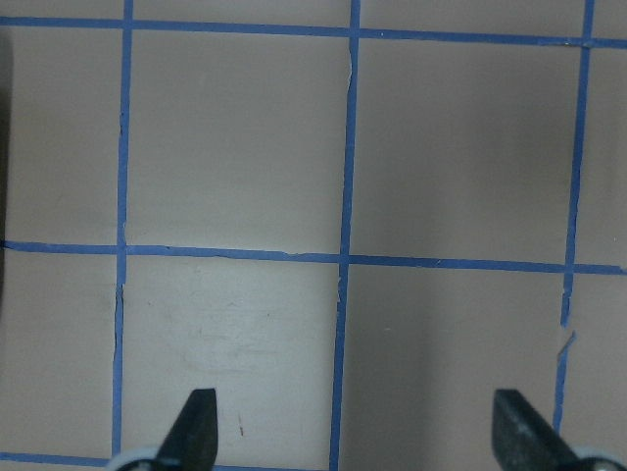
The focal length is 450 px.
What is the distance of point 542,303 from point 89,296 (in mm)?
488

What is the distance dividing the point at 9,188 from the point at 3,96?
98mm

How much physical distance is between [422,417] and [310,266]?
20.5 centimetres

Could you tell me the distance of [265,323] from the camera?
19.37 inches

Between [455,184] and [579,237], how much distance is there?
0.474 feet

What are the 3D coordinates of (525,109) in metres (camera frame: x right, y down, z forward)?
(0.221, -0.135, 0.478)

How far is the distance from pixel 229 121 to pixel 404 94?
0.19 metres

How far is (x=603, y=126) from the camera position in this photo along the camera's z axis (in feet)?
1.57

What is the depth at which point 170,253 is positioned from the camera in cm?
49.0

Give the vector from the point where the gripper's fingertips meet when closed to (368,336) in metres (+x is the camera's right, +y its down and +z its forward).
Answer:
(0.045, 0.049, 0.331)

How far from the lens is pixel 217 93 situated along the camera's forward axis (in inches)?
18.94

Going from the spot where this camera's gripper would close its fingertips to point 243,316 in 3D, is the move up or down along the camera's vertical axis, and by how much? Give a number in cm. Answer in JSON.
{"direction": "down", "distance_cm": 2.8}

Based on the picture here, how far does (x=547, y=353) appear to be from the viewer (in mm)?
490

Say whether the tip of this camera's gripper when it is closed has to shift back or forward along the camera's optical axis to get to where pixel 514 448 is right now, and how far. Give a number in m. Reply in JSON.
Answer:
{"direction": "back", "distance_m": 0.032}

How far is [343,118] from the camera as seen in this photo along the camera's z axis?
481 mm

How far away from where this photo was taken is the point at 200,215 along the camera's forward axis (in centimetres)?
48.7

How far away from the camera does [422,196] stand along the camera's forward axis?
1.588ft

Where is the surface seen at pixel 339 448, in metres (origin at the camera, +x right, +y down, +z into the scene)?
(0.026, 0.231, 0.498)

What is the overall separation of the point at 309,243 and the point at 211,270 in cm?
10.9

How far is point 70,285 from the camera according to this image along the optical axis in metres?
0.49

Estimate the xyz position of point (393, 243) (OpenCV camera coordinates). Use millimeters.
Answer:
(83, 7, 487)

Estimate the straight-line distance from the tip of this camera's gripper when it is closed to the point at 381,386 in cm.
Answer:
35.4
